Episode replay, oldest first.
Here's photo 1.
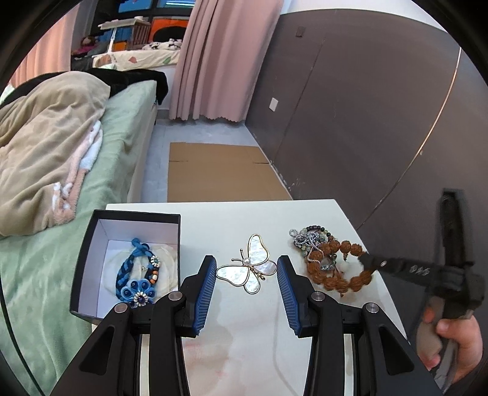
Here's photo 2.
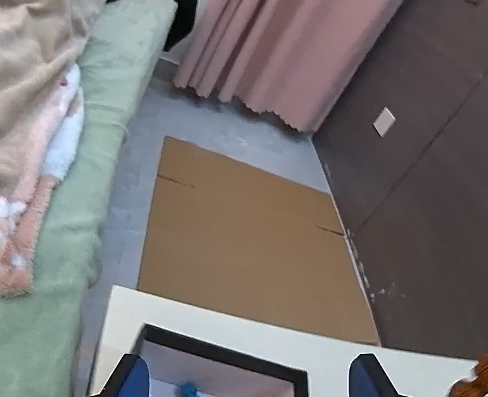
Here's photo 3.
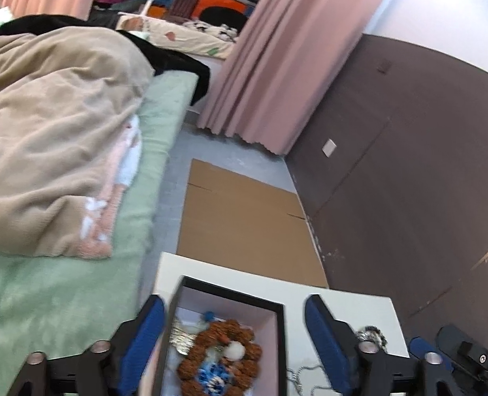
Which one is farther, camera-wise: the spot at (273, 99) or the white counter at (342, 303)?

the spot at (273, 99)

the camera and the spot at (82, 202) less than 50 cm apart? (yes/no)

yes

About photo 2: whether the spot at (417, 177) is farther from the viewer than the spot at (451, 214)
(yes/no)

yes

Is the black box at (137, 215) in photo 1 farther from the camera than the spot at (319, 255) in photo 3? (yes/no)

no

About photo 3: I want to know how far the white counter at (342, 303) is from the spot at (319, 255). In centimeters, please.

86.1 cm

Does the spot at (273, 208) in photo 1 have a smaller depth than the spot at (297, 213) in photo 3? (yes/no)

yes

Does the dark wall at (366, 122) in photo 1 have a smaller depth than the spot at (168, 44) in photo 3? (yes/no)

yes

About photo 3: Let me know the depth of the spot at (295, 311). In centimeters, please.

29.3 cm

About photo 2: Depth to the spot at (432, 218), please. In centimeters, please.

100.7 cm

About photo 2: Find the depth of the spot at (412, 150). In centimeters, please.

117.6 cm

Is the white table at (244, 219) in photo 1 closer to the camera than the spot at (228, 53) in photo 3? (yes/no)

yes

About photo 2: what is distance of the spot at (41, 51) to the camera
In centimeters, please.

40.4 cm

